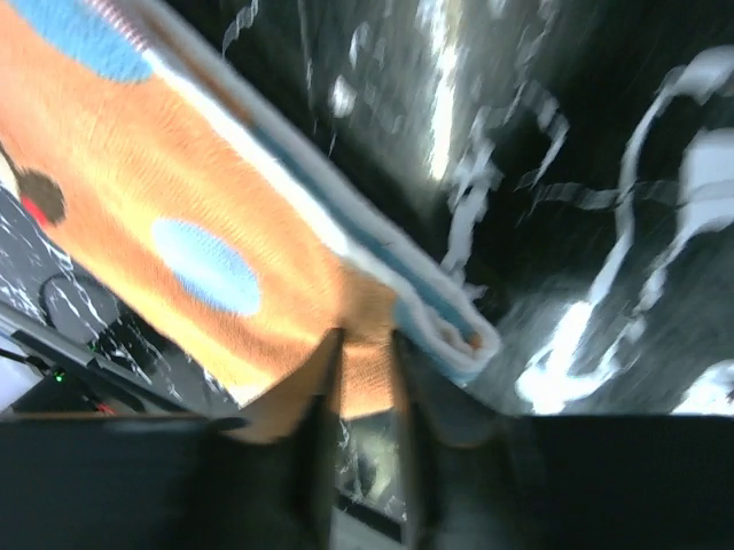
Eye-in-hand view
depth gap pixel column 132, row 188 vs pixel column 717, row 331: 0.050 m.
viewer distance to pixel column 655, row 246: 0.093 m.
lens-to-pixel column 357, row 259 distance: 0.118 m.
pixel column 54, row 229 z-depth: 0.185 m.
